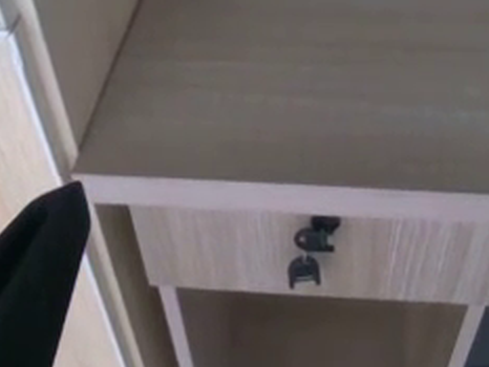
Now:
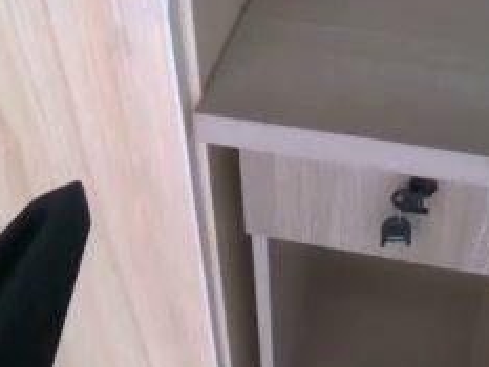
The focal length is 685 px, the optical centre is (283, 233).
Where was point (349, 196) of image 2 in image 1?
[251, 240]
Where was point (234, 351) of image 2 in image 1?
out of view
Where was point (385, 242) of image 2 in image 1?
[294, 282]
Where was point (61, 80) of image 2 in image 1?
out of view
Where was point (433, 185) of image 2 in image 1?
[335, 222]
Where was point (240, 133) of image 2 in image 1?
[126, 190]
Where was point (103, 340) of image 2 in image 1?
out of view
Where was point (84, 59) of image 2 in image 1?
out of view
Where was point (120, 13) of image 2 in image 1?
out of view
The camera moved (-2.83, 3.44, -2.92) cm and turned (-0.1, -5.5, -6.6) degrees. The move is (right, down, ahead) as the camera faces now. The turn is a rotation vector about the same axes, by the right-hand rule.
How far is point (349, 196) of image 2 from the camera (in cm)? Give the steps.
In image 1: (251, 240)
Lens distortion: small
With the camera's turn undone = (251, 240) rotated by (0.1, 5.5, 6.6) degrees = (316, 239)
Shift in y = 239 - 196 = 43 px
Pixels from centre = 239 - 233 = 6 px
Depth = (focal length * move down - pixels from centre * move ahead) / shift = (685 * 3.44 - 6 * (-2.92)) / 43 = (2356.4 - (-17.52)) / 43 = 2373.92 / 43 = 55.2 cm
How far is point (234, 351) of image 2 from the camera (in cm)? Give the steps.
In image 1: out of view, so can't triangulate
Estimated depth ~ 81.3 cm
